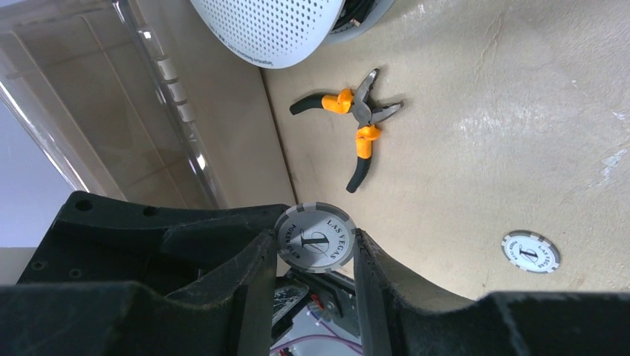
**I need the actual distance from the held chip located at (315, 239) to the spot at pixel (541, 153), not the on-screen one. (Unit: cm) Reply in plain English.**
Between the held chip located at (315, 239) and the spot at pixel (541, 153), the distance is 16.0 centimeters.

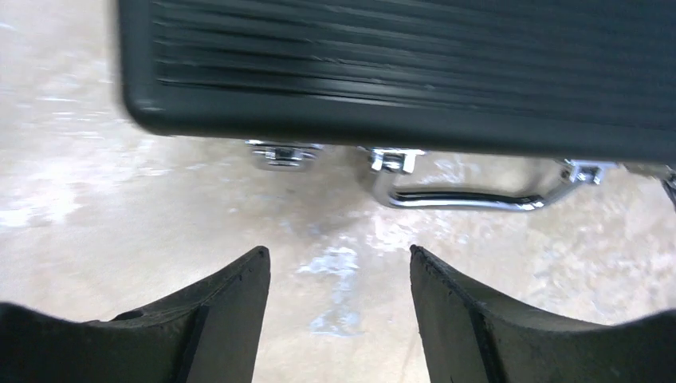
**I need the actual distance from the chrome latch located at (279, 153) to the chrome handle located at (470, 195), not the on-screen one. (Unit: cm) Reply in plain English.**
Between the chrome latch located at (279, 153) and the chrome handle located at (470, 195), the distance is 11.5 centimeters.

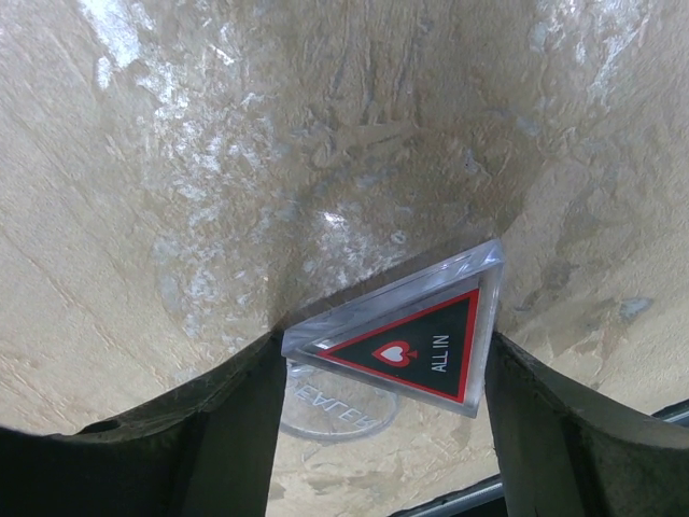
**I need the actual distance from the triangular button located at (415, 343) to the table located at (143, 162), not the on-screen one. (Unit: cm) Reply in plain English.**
Between the triangular button located at (415, 343) and the table located at (143, 162), the distance is 8.6 centimeters.

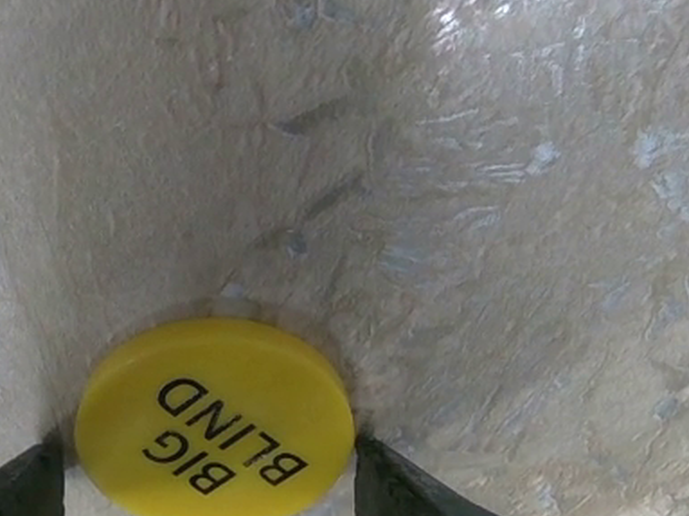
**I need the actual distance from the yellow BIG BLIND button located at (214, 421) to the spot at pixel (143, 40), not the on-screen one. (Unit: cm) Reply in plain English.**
Between the yellow BIG BLIND button located at (214, 421) and the spot at pixel (143, 40), the distance is 6.5 centimeters.

